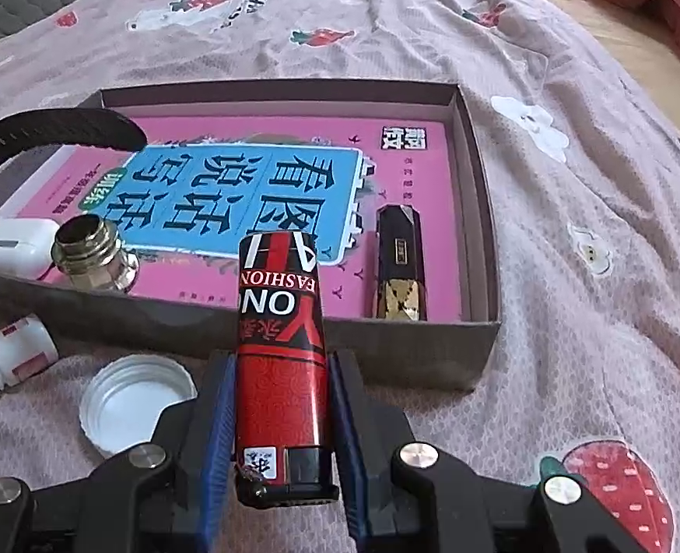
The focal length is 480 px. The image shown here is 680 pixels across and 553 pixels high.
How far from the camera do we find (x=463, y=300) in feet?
0.697

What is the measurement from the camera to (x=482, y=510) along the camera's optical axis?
0.222 feet

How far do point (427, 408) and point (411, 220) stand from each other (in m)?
0.087

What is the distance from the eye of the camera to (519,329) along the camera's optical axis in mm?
201

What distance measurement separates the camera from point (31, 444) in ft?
0.542

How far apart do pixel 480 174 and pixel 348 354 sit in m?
0.159

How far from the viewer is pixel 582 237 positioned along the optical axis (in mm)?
255

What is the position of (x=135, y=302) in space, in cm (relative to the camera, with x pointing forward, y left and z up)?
(17.8, 8.1, -1.1)

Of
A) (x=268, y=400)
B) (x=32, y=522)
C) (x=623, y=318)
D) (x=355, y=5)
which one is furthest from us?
(x=355, y=5)

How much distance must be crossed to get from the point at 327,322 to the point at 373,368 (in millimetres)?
31

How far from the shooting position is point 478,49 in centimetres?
47.1

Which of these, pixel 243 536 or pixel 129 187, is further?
pixel 129 187

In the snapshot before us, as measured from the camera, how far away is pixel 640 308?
217 millimetres

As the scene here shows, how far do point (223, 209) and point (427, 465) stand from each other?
8.57 inches

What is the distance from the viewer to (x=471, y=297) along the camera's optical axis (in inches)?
8.20

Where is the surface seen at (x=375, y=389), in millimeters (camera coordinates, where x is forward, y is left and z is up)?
(191, -15, -46)

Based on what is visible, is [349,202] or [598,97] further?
[598,97]

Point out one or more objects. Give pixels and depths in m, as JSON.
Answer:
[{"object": "red lighter", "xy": [281, 367], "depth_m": 0.114}, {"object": "pink book", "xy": [257, 194], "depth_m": 0.276}, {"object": "black-and-gold lighter", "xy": [397, 260], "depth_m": 0.200}, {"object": "white cap", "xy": [132, 402], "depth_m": 0.176}, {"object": "grey cardboard box", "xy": [406, 359], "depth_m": 0.180}, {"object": "white pill bottle", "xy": [12, 354], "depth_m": 0.179}]
